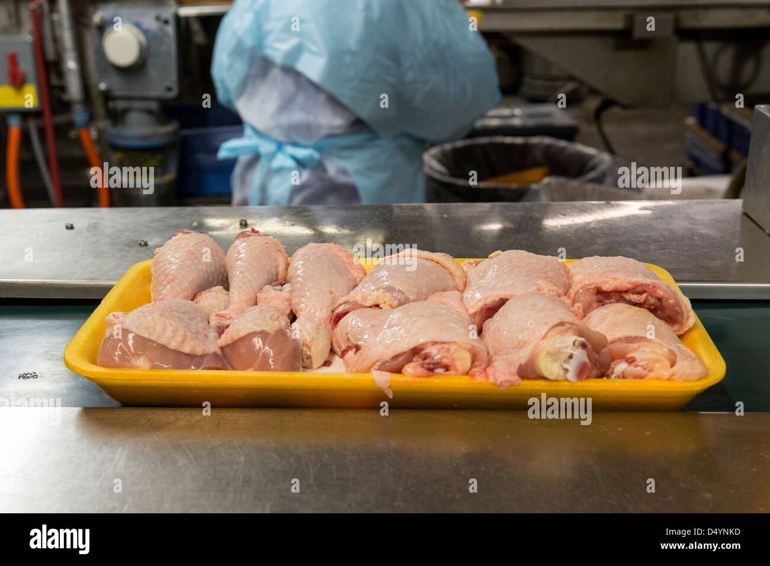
**Question:** Which sits closer to the camera, the orange hose at (13,166) or the point at (565,439), in this frame? Use a full sentence.
**Answer:** Comparing the orange hose at (13,166) with the point at (565,439), the nearer to the camera is the point at (565,439).

**Question:** Estimate the camera's range to the black trash bin. Give it in feet. Use a full sentence.
**Answer:** The black trash bin has a depth from the camera of 9.3ft.

**Question:** Estimate the real-world distance between the orange hose at (13,166) and the black trash bin at (506,161). Give it in feet. Use a full sentence.
**Answer:** As the crow flies, the orange hose at (13,166) to the black trash bin at (506,161) is 4.3ft.

**Question:** Does the point at (201,44) or the point at (747,469) sit farther from the camera? Use a full sentence.
**Answer:** Depth comparison of the point at (201,44) and the point at (747,469): the farther is the point at (201,44).

**Question:** How far away does the point at (185,253) sit from the point where this was shot in feet? Use a full sentence.
**Answer:** In camera coordinates, the point at (185,253) has a depth of 4.6ft.

**Question:** What distance separates the point at (201,44) from the point at (565,439) in feet? Use a full sentence.
**Answer:** A string stretched from the point at (201,44) to the point at (565,439) would measure 6.0ft.

